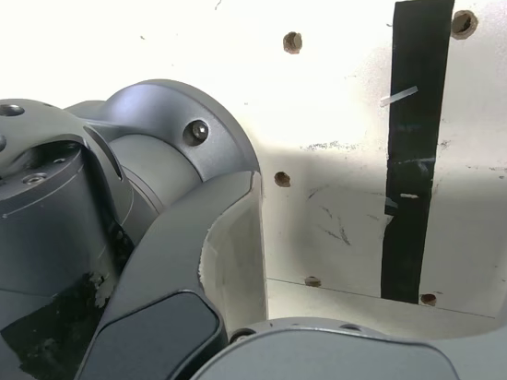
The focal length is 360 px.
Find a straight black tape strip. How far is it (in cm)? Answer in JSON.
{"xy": [421, 22], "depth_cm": 13.3}
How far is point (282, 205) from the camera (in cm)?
20.0
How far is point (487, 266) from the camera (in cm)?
17.4
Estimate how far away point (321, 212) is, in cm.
19.3
